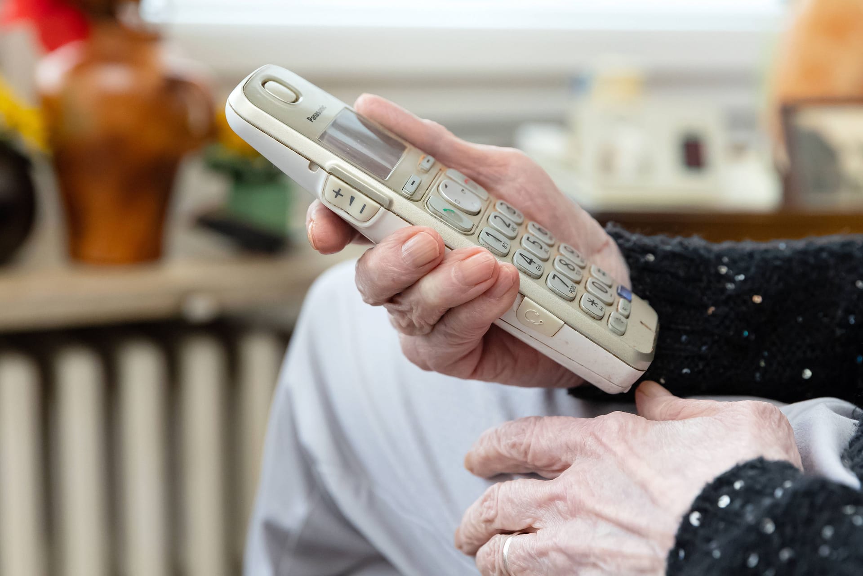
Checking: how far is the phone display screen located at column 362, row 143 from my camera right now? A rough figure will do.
~0.39 m
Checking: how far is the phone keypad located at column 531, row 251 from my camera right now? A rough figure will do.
~0.40 m
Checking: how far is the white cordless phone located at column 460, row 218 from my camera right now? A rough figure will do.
~0.39 m
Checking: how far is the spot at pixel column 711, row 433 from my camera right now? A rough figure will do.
~0.35 m
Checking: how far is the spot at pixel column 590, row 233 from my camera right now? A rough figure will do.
~0.44 m
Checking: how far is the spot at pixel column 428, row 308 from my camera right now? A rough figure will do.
~0.37 m
